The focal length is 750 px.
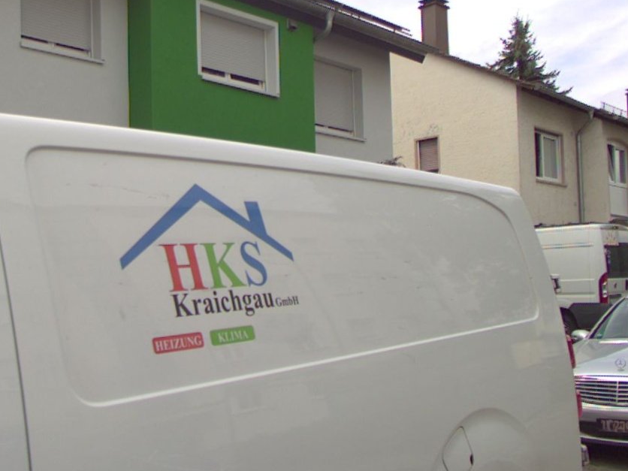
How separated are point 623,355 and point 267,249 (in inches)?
221

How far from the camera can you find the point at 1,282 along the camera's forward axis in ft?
5.24

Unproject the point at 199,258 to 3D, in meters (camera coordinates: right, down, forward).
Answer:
(-0.27, 0.05, 1.70)

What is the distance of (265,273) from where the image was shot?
2.13 metres

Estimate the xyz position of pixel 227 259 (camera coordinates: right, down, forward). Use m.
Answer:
(-0.21, 0.05, 1.75)

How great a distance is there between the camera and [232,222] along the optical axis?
170cm

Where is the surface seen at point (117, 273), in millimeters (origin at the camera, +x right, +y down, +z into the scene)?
(-510, 96, 1880)

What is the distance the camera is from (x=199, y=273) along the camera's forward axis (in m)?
2.04

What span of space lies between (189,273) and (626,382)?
549 centimetres

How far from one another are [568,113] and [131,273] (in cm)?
2295

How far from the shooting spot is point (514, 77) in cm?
2113

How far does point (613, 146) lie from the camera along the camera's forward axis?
23.8 m

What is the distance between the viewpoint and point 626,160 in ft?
84.0

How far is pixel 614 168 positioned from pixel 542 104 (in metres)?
3.37

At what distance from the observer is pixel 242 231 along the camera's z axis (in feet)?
5.66

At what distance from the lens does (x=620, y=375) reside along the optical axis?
6.78m
